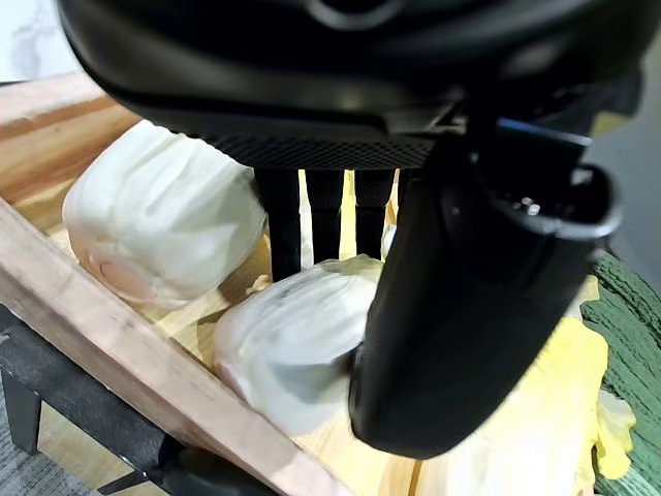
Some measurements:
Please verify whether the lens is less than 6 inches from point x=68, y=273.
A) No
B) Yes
B)
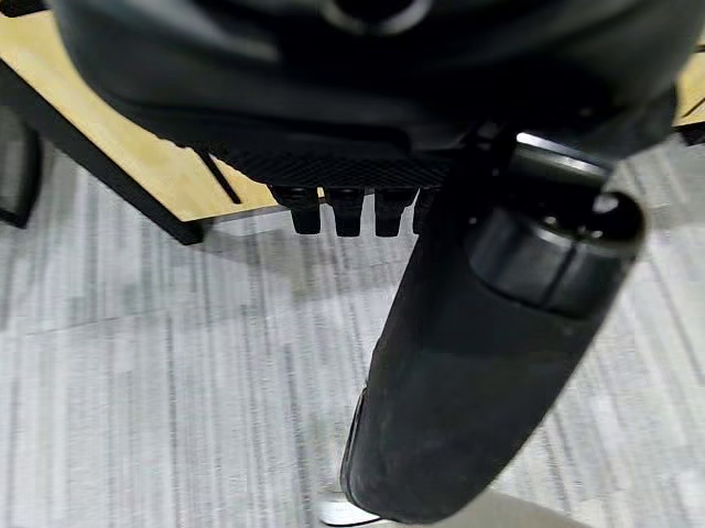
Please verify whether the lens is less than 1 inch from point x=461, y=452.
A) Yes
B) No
B)
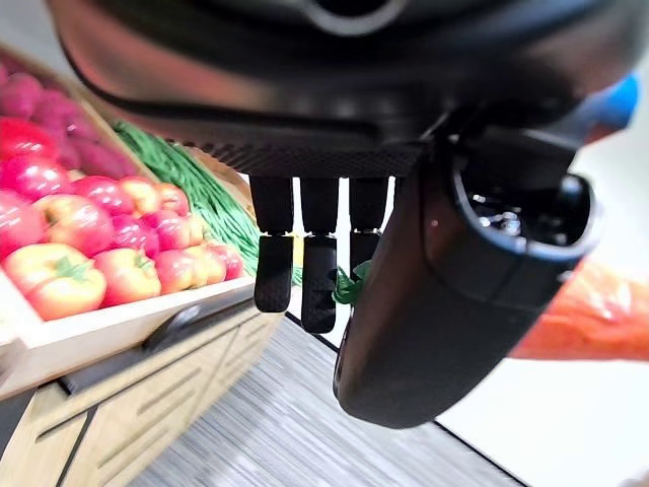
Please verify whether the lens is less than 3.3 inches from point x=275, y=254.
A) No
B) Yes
A)
